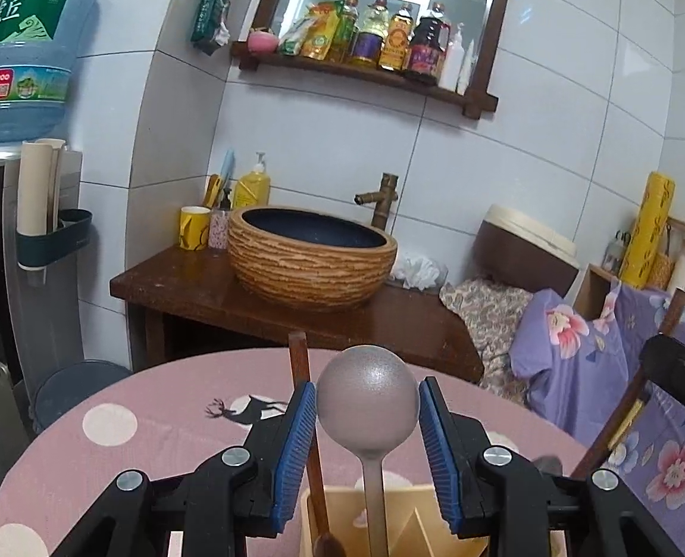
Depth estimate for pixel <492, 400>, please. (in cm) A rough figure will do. 55 centimetres
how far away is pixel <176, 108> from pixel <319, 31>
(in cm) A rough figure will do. 43 centimetres
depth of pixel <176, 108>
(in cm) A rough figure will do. 75 centimetres
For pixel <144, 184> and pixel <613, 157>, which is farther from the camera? pixel <613, 157>
